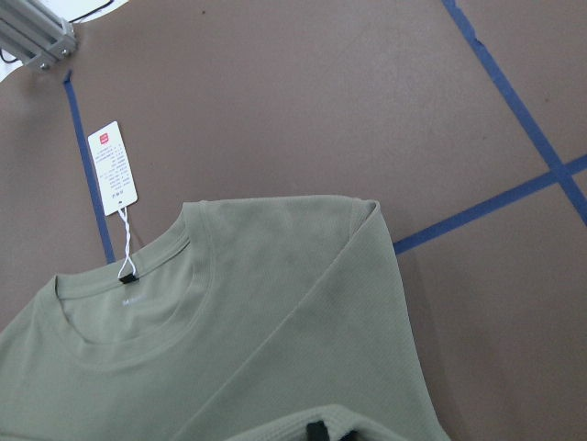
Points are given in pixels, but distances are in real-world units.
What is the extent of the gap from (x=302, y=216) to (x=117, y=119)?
247 millimetres

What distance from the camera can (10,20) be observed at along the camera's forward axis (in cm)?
45.2

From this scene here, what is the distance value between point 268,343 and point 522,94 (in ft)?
0.958

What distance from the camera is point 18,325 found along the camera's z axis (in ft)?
1.433

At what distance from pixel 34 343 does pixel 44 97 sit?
0.936ft

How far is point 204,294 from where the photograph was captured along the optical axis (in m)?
0.383

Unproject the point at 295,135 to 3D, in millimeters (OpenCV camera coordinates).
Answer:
(1, -78, 398)

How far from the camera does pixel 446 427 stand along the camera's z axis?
308 millimetres

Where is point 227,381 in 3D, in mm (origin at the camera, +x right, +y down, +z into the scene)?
(-56, 137, 359)

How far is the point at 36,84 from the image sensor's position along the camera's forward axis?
518 millimetres

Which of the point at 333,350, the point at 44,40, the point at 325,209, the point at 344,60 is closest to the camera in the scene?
the point at 333,350

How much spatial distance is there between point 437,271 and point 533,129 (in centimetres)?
13.6

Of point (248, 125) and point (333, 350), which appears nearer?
point (333, 350)

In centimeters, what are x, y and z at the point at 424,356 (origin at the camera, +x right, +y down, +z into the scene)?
(9.9, 10.4, 32.3)

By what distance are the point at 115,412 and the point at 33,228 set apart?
0.222 m

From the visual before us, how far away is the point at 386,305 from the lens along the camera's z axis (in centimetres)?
33.5

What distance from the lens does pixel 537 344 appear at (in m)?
0.302

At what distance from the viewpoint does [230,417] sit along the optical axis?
351mm

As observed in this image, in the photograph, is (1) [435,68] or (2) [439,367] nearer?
(2) [439,367]

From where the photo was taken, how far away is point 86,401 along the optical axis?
1.293 feet

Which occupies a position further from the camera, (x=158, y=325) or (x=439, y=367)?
(x=158, y=325)

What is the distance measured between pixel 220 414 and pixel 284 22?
1.230ft

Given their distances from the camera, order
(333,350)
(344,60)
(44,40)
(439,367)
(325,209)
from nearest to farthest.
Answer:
1. (439,367)
2. (333,350)
3. (325,209)
4. (344,60)
5. (44,40)
